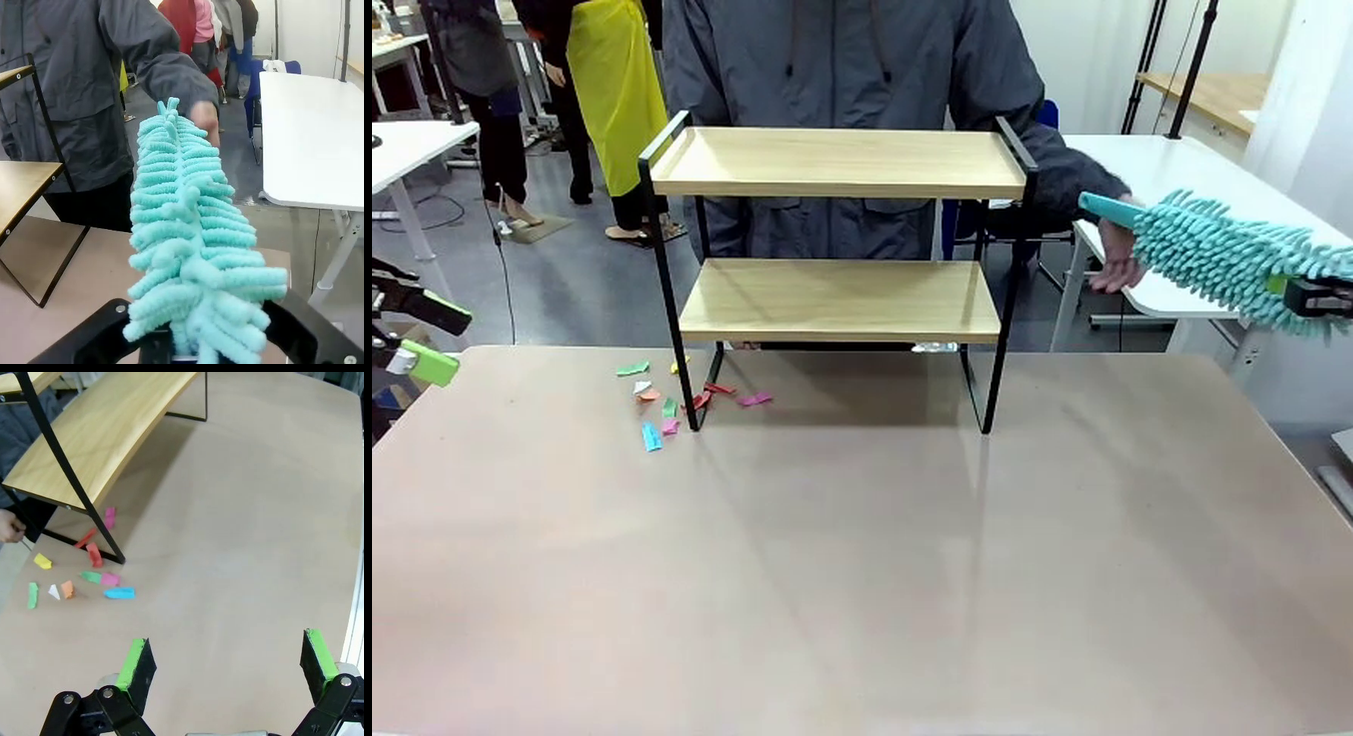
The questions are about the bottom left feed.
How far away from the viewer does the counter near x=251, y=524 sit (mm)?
483
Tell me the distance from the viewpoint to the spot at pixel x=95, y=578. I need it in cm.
46.4
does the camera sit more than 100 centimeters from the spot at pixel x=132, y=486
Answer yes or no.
no
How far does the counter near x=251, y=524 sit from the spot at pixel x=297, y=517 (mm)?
92
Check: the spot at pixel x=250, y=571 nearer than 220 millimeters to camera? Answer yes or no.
no
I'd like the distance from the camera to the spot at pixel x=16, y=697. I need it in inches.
15.0
